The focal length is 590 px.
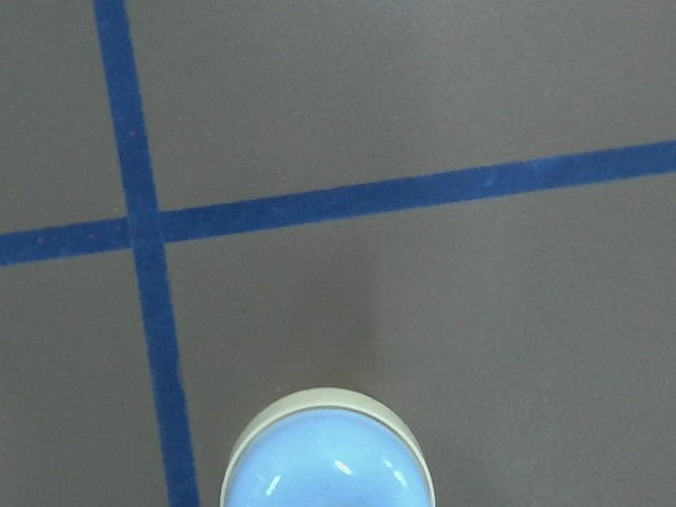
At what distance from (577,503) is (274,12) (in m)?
0.185

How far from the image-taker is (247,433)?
0.596 feet

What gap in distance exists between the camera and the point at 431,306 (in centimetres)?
19.1

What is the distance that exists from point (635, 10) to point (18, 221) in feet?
0.669

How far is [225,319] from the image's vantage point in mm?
188

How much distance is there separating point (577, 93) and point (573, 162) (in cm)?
2.2

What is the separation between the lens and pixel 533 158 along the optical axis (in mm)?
189

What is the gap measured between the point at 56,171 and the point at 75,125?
0.016 m

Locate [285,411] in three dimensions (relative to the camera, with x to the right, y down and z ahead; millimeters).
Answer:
(-16, 47, 177)

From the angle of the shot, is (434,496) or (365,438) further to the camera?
(434,496)

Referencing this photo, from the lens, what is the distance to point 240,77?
0.599 feet

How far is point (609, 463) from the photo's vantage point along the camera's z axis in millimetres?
198

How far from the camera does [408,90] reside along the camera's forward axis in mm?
185

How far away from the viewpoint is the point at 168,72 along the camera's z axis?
18.1cm

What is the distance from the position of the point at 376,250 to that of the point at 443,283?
0.024 metres

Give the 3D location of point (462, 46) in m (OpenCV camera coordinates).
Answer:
(0.039, -0.064, 0.185)

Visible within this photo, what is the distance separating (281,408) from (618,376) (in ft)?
0.357

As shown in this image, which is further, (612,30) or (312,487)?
(612,30)

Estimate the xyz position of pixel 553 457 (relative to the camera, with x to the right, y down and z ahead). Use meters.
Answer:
(0.069, 0.066, 0.197)

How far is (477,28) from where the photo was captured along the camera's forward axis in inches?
7.30
